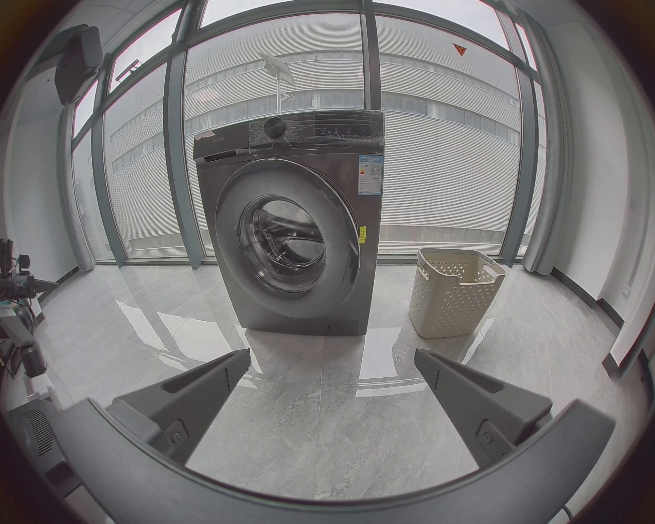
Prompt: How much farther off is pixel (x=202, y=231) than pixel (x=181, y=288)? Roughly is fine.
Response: 285 millimeters

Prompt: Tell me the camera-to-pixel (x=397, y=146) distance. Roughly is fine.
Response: 999 millimeters

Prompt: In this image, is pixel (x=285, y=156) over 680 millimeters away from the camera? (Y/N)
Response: N

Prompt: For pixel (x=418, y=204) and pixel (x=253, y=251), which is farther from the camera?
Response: pixel (x=418, y=204)

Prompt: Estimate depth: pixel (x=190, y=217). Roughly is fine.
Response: 1242 millimeters

